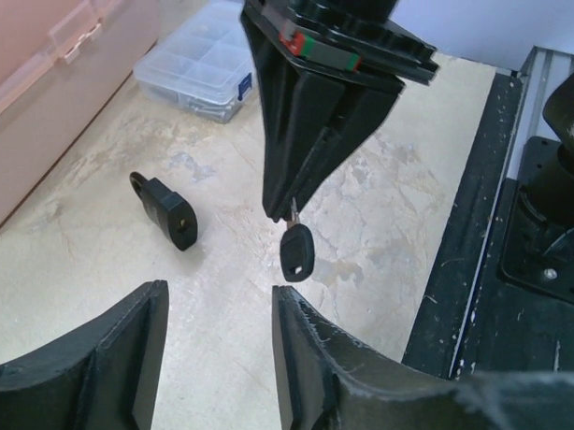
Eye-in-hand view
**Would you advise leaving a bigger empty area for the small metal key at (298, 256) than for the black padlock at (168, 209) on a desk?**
No

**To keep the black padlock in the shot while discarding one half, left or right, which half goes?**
Right

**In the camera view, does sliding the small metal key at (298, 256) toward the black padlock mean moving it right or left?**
Left

